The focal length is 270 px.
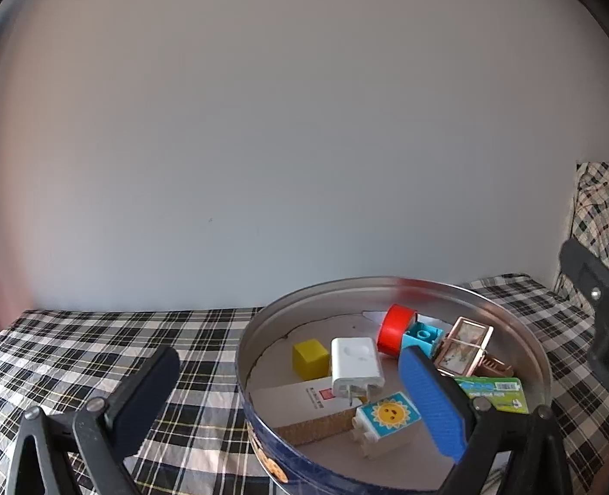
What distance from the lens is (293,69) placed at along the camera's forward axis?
1.034 feet

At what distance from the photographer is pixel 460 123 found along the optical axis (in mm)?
350

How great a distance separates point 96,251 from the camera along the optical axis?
35.1cm

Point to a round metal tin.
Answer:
(525, 345)

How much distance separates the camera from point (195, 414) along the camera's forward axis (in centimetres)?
18.6

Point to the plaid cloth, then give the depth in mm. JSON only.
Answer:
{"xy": [102, 345], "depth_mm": 273}

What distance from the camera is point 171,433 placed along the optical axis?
159mm

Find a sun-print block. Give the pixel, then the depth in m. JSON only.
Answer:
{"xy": [386, 422], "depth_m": 0.139}

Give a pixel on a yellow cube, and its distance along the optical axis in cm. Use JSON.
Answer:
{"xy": [309, 358], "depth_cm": 21.8}

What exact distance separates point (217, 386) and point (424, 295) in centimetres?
25.6

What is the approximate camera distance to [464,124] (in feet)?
1.150

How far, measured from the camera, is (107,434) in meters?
0.042

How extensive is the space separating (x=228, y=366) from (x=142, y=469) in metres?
0.150

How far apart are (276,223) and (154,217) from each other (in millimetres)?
186

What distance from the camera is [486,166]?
0.374m

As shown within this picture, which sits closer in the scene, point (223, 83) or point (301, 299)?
point (301, 299)

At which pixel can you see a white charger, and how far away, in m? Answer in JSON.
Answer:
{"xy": [356, 366], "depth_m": 0.172}

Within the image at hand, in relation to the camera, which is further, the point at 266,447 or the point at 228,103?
the point at 228,103

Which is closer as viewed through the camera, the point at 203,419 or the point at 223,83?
the point at 203,419

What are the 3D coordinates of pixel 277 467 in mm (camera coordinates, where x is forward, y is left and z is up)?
(114, 14, -127)

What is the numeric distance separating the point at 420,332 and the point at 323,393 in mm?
114

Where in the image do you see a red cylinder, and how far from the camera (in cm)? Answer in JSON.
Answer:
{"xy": [395, 329], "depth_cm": 23.0}

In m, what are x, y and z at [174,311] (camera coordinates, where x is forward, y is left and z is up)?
(0.380, 0.208, -0.100)
